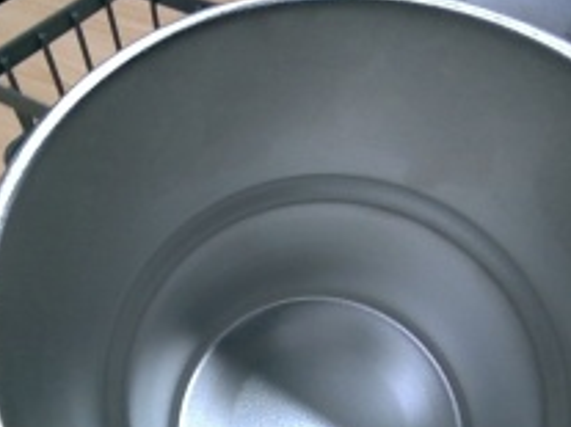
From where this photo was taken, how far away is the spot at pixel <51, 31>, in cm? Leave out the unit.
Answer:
25.0
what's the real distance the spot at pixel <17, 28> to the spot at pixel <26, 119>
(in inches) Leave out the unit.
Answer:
9.8
